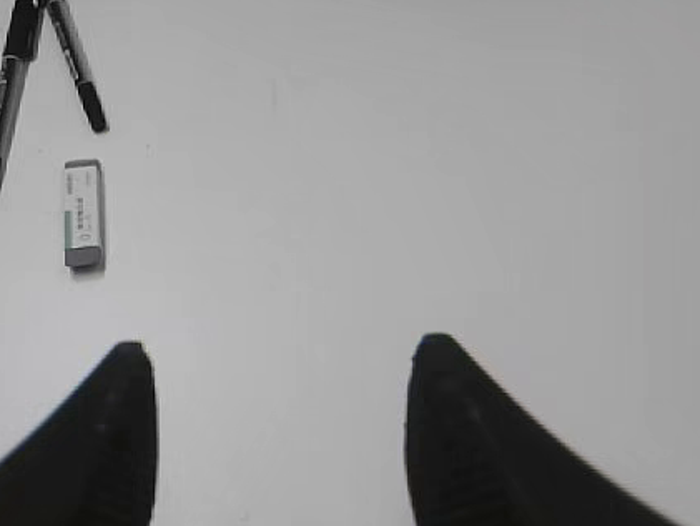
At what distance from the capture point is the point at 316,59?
42.4 centimetres

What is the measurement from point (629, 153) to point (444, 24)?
0.391 ft

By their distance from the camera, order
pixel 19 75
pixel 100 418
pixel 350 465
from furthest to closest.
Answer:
1. pixel 19 75
2. pixel 350 465
3. pixel 100 418

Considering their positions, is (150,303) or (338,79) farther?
(338,79)

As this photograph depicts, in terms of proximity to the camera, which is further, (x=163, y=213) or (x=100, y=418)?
(x=163, y=213)

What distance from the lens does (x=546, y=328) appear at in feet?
1.178

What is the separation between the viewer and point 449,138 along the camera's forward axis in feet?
1.331

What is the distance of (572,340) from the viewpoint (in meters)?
0.357

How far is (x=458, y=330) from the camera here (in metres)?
0.355

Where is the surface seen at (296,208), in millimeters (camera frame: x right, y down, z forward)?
(-25, -25, 378)

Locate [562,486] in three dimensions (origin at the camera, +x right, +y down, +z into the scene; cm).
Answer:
(2.1, 2.2, 8.3)

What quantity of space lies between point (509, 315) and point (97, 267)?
0.595 ft

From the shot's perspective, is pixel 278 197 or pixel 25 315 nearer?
pixel 25 315

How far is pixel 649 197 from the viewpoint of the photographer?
39.8 centimetres

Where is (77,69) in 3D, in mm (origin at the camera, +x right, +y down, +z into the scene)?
(-136, -97, 399)

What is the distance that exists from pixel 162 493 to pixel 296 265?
112mm

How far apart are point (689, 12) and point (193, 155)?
28.5cm

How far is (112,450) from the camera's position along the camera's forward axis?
0.303 ft

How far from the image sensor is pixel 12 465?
83 mm

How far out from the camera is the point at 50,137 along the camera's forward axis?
385 millimetres

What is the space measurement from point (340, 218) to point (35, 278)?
5.43 inches

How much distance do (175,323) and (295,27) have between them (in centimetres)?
18.3

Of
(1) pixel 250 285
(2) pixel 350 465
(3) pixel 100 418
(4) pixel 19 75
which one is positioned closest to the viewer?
(3) pixel 100 418
